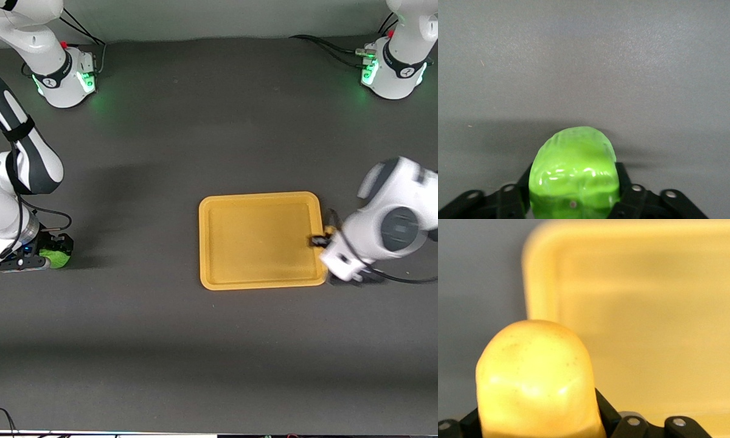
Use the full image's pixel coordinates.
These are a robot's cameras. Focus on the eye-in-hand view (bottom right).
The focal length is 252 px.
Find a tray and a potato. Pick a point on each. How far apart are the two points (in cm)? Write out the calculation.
Tray: at (661, 317), depth: about 26.0 cm
Potato: at (534, 394), depth: about 10.4 cm
Offset in the image plane: about 11.6 cm
Depth offset = 26.0 - 10.4 = 15.6 cm
Straight-line distance = sqrt(offset in the image plane^2 + depth offset^2) = sqrt(11.6^2 + 15.6^2) = 19.4 cm
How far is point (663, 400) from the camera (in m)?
0.303
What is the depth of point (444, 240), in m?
0.226
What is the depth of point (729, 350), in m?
0.279
